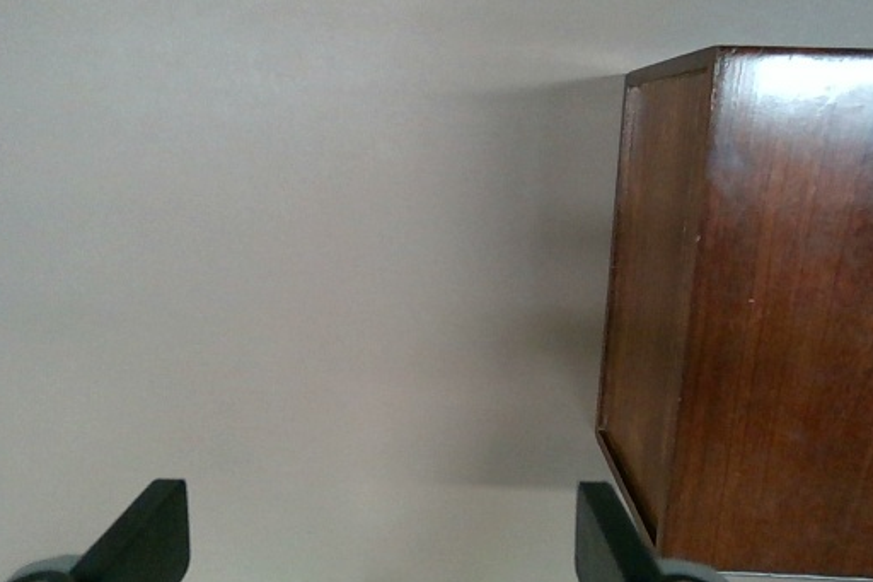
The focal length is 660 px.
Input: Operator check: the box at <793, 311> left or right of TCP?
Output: Right, I think.
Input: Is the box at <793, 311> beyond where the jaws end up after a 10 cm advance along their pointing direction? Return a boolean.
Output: true
